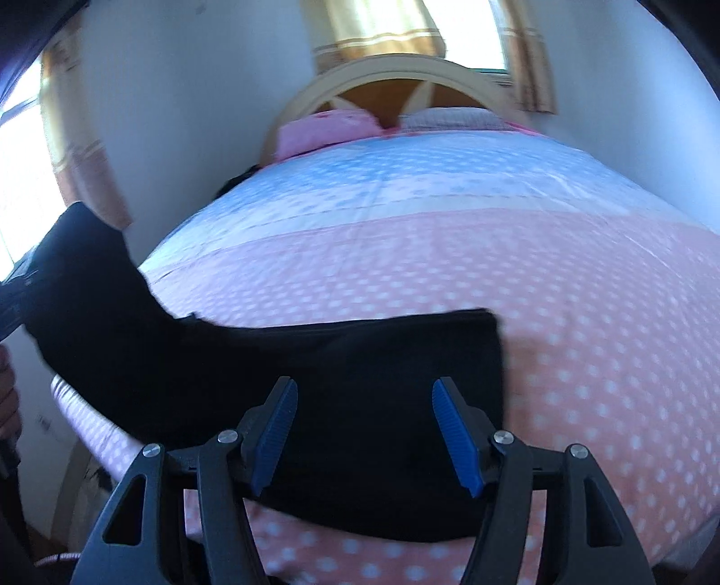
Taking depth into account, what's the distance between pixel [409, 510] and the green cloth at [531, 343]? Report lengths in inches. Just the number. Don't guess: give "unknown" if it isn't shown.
unknown
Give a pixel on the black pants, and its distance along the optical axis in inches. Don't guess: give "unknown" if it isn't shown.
[360, 360], 7.6 inches
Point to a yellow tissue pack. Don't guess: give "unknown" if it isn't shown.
unknown
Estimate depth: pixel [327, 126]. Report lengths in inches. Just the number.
48.9
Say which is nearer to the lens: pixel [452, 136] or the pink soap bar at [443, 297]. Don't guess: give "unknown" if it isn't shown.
unknown
